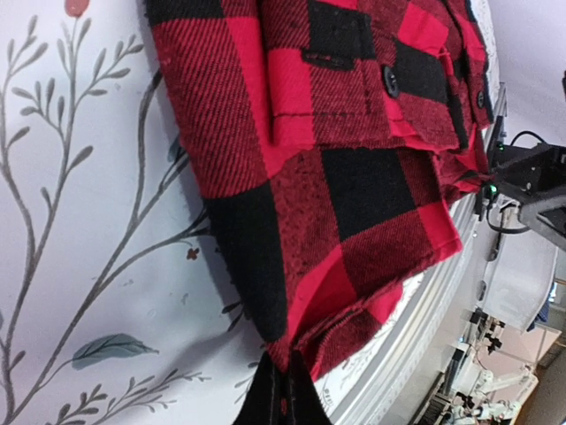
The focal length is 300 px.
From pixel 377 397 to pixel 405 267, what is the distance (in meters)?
0.201

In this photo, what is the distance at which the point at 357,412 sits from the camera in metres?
0.213

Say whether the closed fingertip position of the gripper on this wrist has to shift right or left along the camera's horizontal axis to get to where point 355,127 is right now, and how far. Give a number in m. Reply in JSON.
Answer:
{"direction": "right", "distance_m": 0.019}

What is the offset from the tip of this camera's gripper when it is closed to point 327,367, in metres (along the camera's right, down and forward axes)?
(0.018, 0.011, 0.014)

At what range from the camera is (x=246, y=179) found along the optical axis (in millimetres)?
66

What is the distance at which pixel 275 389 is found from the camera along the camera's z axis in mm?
71

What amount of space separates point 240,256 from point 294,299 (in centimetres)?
3.0

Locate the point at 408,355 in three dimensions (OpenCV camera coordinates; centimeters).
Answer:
(13.0, 15.0, 26.4)

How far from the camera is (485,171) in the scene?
21.5 cm

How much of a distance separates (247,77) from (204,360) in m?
0.091

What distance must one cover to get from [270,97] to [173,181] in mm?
33

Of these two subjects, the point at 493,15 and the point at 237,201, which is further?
the point at 493,15

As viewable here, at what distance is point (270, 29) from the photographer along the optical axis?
63mm

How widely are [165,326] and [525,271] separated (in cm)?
75.8

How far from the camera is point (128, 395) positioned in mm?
76

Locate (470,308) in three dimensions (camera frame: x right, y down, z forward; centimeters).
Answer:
(44.3, 23.2, 57.9)

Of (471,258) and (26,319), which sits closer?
(26,319)

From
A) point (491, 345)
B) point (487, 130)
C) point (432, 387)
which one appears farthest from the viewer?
point (491, 345)

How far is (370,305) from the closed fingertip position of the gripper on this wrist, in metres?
0.043

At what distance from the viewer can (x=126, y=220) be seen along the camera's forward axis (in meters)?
0.069

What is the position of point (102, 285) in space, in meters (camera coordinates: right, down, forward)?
(-0.046, 0.020, 0.067)

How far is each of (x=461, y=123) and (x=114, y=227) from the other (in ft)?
0.568

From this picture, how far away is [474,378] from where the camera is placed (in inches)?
28.49

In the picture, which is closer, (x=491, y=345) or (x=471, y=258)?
(x=471, y=258)

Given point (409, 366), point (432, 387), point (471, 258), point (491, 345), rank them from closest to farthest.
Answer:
point (409, 366) < point (471, 258) < point (432, 387) < point (491, 345)

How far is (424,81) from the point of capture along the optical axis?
4.27 inches

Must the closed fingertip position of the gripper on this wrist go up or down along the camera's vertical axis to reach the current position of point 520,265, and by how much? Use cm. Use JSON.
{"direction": "down", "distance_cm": 8.1}
